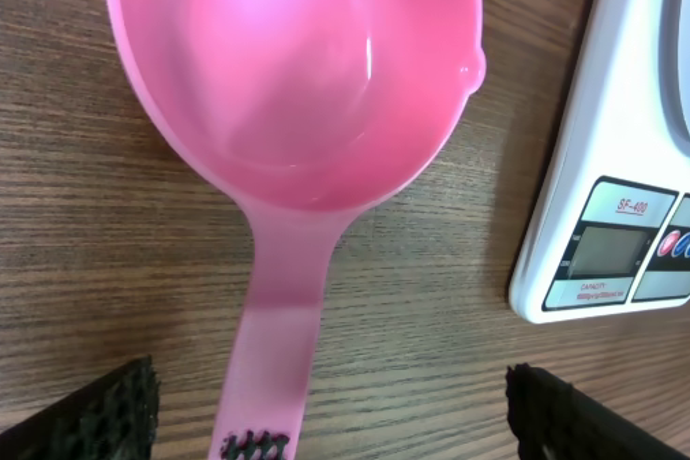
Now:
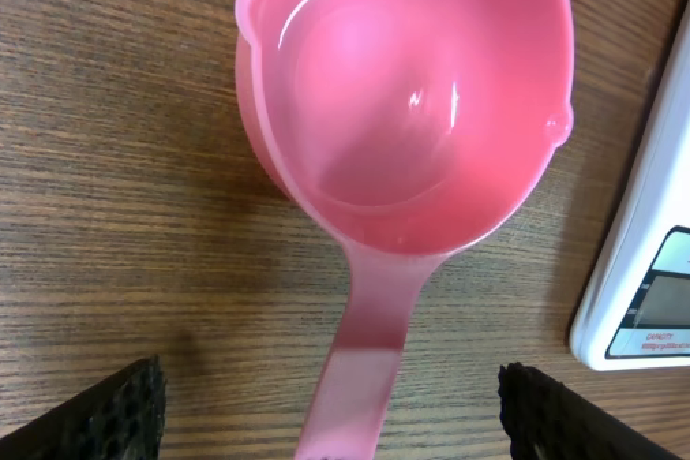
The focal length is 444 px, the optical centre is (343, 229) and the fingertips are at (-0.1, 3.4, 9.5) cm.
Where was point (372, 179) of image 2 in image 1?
[287, 138]
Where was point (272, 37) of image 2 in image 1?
out of view
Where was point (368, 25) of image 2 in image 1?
out of view
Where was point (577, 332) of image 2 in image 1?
[515, 287]
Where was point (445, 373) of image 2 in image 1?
[385, 337]
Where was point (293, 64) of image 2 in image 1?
[186, 14]
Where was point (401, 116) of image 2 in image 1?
[313, 69]
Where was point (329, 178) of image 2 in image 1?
[235, 137]
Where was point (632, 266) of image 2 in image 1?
[563, 219]
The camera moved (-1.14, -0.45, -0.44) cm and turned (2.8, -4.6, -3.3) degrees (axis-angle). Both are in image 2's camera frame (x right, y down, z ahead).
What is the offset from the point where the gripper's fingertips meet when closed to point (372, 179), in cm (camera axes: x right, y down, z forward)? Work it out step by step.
In image 1: (287, 138)
Lens distortion: small
With the camera's turn undone = (287, 138) rotated by (-2.8, 4.6, 3.3) degrees = (328, 159)
Parallax in x = 328 - 372 = -44 px
Pixels from centre = 328 - 343 = -15 px
Depth = (focal length × move right - pixels from centre × move ahead) / parallax = (444 × (-1.14) - (-15) × (-0.44)) / (-44) = (-506.16 - 6.6) / (-44) = -512.76 / (-44) = 11.7 cm
Right of the camera = (x - centre x) × depth / focal length = (372 - 343) × 11.7 / 444 = 0.8 cm
Down from the camera = (y - centre y) × depth / focal length = (179 - 229) × 11.7 / 444 = -1.3 cm
Offset = (right, down, depth) - fingertips = (0.8, -1.3, 11.7) - (-0.1, 3.4, 9.5) = (0.9, -4.7, 2.2) cm
Would closing now pinch that exact spot? no
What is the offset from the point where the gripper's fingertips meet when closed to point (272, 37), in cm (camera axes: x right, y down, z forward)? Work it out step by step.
In image 1: out of view, so can't triangulate
Depth by eye ≈ 9.4 cm
Right of the camera = (x - centre x) × depth / focal length = (272 - 343) × 9.4 / 444 = -1.5 cm
Down from the camera = (y - centre y) × depth / focal length = (37 - 229) × 9.4 / 444 = -4.1 cm
Offset = (right, down, depth) - fingertips = (-1.5, -4.1, 9.4) - (-0.1, 3.4, 9.5) = (-1.4, -7.5, -0.1) cm
Would closing now pinch that exact spot? no
